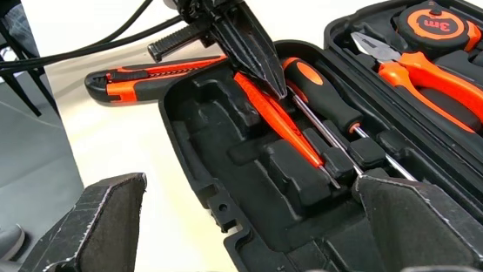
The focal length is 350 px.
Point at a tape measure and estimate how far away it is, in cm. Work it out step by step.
Location: (435, 31)
Edges: (402, 13), (468, 50)
Span in the image = √((468 − 402)² + (50 − 13)²) = 76 px
Real span ≈ 6.2 cm
Distance = focal length × real span ÷ span in the image = 350 × 6.2 ÷ 76 = 28.6 cm
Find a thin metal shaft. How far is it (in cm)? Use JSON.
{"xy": [358, 130], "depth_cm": 23.7}
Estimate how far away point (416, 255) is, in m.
0.07
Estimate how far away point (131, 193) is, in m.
0.09
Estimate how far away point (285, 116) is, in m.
0.25
